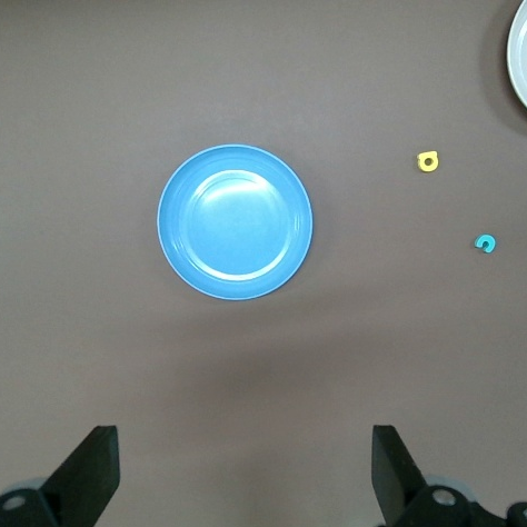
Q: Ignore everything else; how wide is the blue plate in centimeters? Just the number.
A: 19.6
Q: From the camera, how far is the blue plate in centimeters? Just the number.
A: 56.3
